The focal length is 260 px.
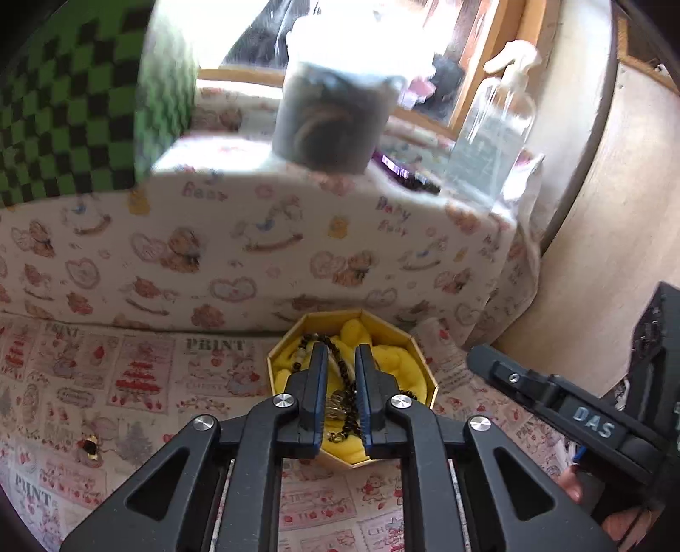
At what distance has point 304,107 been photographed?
139 mm

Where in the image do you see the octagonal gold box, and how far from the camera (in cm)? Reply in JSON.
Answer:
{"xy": [419, 361], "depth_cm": 19.7}

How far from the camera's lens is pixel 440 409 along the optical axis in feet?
0.709

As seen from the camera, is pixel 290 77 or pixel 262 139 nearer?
pixel 290 77

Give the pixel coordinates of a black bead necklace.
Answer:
(350, 398)

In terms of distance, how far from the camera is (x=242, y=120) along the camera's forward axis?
0.632ft

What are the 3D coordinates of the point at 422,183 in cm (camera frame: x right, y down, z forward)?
(7.0, -8.3, 19.8)

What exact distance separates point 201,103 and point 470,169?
27.2 centimetres

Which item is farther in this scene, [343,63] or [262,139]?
[262,139]

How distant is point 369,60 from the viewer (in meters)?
0.116

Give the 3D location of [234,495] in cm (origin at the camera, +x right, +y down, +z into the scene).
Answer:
(-2.2, 4.5, 3.8)

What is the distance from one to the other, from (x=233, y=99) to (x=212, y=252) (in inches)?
5.73

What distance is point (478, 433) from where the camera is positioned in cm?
5.9

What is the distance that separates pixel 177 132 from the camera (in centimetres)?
14.2

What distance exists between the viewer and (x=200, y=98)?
0.164 meters

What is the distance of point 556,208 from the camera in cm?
24.5

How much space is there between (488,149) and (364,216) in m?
0.172

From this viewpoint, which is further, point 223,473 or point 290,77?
point 290,77

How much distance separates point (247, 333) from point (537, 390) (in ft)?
0.738
